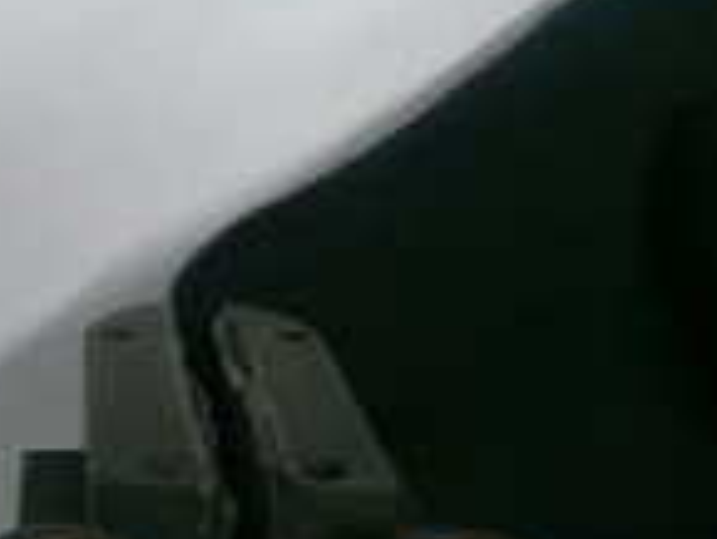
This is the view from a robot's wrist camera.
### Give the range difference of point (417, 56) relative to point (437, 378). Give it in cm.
Around 3.8 centimetres deeper.

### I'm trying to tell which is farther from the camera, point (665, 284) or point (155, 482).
The more distant is point (665, 284).

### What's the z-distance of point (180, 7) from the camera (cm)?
Its depth is about 16.7 centimetres.

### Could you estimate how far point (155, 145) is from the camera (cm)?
I'd estimate 15.5 centimetres.

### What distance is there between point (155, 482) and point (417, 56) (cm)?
I'd say 11.2 centimetres.

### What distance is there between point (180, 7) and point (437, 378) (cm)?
Roughly 7.2 centimetres in a straight line.

